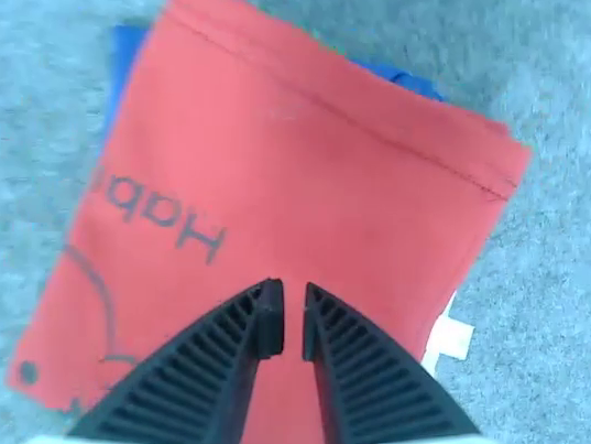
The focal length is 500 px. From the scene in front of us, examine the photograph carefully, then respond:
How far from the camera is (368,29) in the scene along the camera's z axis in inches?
9.06

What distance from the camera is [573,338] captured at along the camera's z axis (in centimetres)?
26.2

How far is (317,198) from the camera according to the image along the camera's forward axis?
214 mm

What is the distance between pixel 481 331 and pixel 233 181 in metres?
0.15

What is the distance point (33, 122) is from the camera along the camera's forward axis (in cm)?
23.0

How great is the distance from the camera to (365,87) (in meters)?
0.21

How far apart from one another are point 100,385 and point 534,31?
10.06 inches

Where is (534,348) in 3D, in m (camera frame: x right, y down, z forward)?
(0.125, 0.066, 0.261)

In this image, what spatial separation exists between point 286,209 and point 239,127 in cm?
4.1

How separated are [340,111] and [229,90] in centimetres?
4.8

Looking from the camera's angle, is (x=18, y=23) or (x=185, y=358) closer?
(x=185, y=358)

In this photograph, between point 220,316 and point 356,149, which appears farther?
point 356,149

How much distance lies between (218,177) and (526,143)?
0.15m

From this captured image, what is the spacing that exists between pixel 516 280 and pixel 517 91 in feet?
0.31

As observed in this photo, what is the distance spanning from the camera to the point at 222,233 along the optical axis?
21.5 cm

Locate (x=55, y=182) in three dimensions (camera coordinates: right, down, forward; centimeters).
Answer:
(-11.1, -1.8, 23.4)

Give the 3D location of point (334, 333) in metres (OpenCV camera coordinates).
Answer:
(0.009, 0.025, 0.112)

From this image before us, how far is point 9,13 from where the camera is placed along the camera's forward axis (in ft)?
0.73

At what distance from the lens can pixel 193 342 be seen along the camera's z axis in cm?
10.6

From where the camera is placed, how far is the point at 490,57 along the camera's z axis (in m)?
0.23
